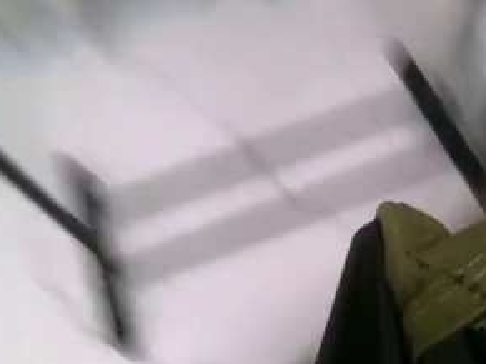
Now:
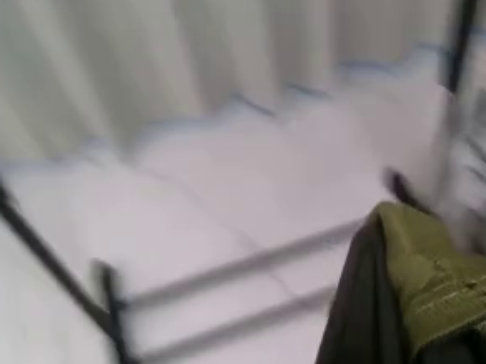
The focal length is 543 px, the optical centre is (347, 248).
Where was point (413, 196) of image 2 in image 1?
[424, 74]
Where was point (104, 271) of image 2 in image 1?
[79, 180]
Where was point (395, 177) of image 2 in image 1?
[404, 52]
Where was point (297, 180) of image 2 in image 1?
[291, 63]
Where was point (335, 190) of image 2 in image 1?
[335, 74]
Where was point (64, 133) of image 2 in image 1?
[18, 12]
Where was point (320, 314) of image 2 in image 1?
[320, 217]
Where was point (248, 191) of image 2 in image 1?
[236, 78]
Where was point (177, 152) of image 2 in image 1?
[152, 33]
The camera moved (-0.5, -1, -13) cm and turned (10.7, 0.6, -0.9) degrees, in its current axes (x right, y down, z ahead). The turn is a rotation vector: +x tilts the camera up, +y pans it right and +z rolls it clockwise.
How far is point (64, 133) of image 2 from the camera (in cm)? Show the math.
In image 1: (18, 12)
Lens distortion: too large to triangulate
Estimated depth ~ 135.4 cm
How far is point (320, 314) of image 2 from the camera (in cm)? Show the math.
In image 1: (320, 217)
Lens distortion: small
Corrected for the turn = (320, 217) rotated by (-10.7, -0.6, 0.9) degrees = (314, 318)
Shift in x = 314 - 320 = -6 px, too small to triangulate
Estimated depth ~ 114.2 cm
